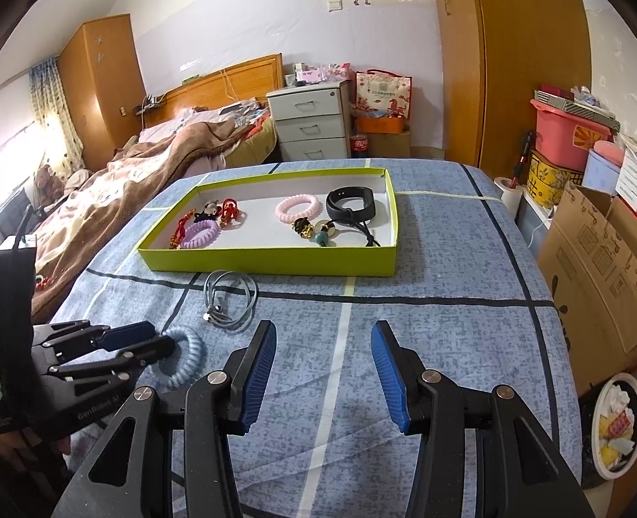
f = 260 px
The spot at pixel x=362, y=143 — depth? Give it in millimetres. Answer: ~1395 millimetres.
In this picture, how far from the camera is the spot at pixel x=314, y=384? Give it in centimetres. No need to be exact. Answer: ~15 centimetres.
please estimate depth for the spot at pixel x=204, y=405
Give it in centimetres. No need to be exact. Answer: ~6 centimetres.
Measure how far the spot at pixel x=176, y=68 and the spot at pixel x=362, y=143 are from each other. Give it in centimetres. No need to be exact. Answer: ~173 centimetres.
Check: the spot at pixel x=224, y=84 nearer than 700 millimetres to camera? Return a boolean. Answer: False
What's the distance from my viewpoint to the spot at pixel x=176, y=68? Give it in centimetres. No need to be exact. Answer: ~148 centimetres.
